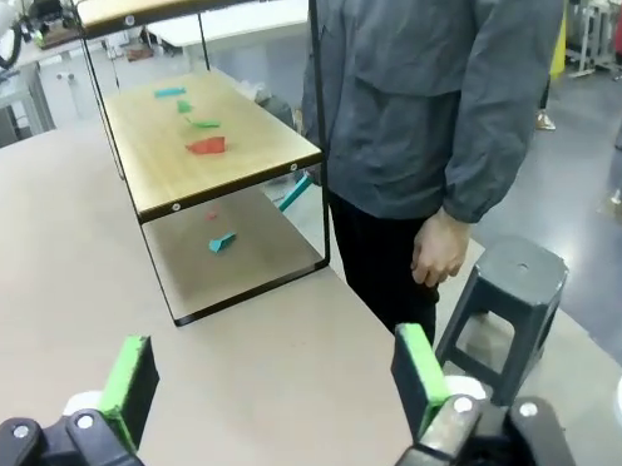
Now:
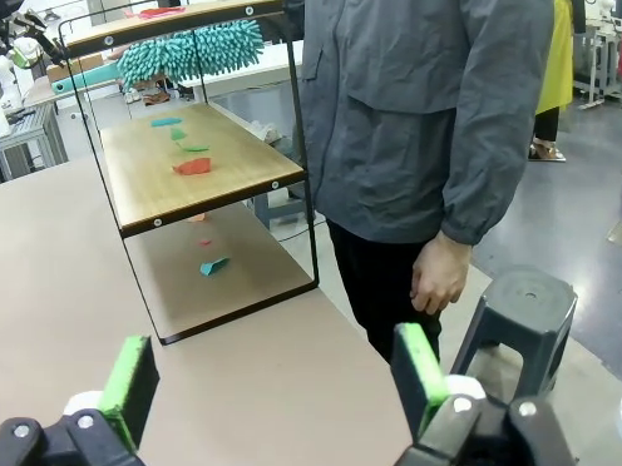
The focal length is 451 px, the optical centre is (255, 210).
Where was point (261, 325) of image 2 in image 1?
[275, 305]
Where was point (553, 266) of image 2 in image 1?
[542, 236]
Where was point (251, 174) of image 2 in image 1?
[268, 155]
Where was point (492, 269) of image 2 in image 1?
[485, 239]
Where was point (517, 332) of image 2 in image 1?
[508, 302]
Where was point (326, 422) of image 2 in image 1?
[347, 406]
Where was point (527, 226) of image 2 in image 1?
[516, 194]
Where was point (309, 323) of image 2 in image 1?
[323, 304]
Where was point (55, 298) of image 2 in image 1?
[60, 277]
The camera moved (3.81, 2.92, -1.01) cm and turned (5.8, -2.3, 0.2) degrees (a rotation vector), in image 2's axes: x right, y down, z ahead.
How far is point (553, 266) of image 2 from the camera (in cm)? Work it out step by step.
Match in image 1: (542, 236)
Lens distortion: too large to triangulate
Depth ≈ 161.2 cm
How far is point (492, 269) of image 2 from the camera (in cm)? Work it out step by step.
Match in image 1: (485, 239)
Lens distortion: too large to triangulate
Depth ≈ 169.2 cm
